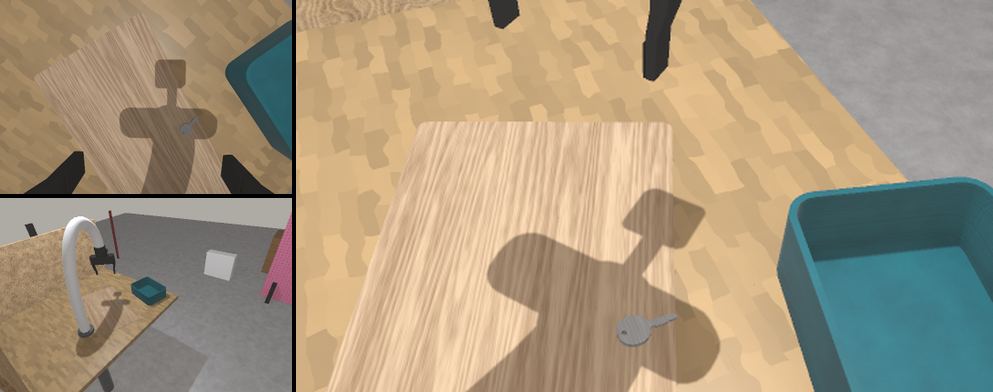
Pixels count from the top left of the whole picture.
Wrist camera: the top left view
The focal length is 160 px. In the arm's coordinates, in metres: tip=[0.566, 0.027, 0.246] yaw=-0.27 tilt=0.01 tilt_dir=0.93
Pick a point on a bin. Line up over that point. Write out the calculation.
Bin: pixel (285, 88)
Going straight down, the gripper lands at: (152, 102)
Offset right in the image ≈ 0.256 m
Offset up in the image ≈ 0.031 m
Image right, in the arm's axes = (cos(yaw), sin(yaw)) = (cos(-0.27), sin(-0.27)) = (0.964, -0.267)
Image up, in the arm's axes = (-sin(yaw), cos(yaw)) = (0.267, 0.964)
Move = offset right * image right + offset up * image up = 0.256 * (0.964, -0.267) + 0.031 * (0.267, 0.964) = (0.255, -0.038) m
New position = tip + move = (0.566, 0.027) + (0.255, -0.038) = (0.821, -0.011) m
Length of the move = sqrt(0.255^2 + (-0.038)^2) = 0.258 m
Lined up before the move (within 0.02 m)? 0.258 >= 0.02, so no
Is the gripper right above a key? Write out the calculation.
Key: pixel (188, 127)
Going straight down, the gripper lands at: (152, 102)
Offset right in the image ≈ 0.072 m
Offset up in the image ≈ -0.051 m
Image right, in the arm's axes = (cos(yaw), sin(yaw)) = (cos(-0.27), sin(-0.27)) = (0.964, -0.267)
Image up, in the arm's axes = (-sin(yaw), cos(yaw)) = (0.267, 0.964)
Move = offset right * image right + offset up * image up = 0.072 * (0.964, -0.267) + (-0.051) * (0.267, 0.964) = (0.056, -0.068) m
New position = tip + move = (0.566, 0.027) + (0.056, -0.068) = (0.622, -0.041) m
Length of the move = sqrt(0.056^2 + (-0.068)^2) = 0.088 m
Lined up (within 0.02 m)? 0.088 >= 0.02, so no
